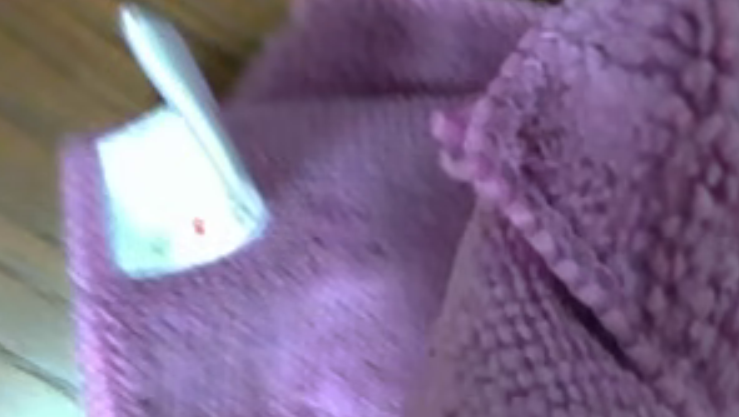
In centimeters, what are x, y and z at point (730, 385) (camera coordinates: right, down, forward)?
(3.3, 1.6, 7.0)

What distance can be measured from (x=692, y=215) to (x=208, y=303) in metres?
0.078

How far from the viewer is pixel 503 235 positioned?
0.076m

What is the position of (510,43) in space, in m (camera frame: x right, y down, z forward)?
(0.023, -0.026, 0.128)

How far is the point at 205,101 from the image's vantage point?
0.121 metres

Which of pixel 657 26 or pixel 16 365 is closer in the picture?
pixel 657 26

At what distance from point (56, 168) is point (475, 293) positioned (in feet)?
0.276

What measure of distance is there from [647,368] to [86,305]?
0.087 meters

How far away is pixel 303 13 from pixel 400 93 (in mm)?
19

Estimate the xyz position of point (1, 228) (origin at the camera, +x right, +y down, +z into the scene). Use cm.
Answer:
(-5.7, 0.4, 13.5)

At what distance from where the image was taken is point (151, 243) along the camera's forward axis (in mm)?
124

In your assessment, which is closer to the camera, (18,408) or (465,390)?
(465,390)

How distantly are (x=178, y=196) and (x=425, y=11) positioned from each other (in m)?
0.047

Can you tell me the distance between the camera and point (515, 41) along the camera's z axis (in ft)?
0.421

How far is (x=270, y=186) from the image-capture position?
12.6 centimetres

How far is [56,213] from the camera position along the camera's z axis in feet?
0.440

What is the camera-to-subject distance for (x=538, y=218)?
7.3cm

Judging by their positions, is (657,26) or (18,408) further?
(18,408)

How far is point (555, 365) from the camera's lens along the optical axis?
0.217 ft

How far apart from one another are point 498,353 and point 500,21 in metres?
0.073

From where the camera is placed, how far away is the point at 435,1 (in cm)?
12.8
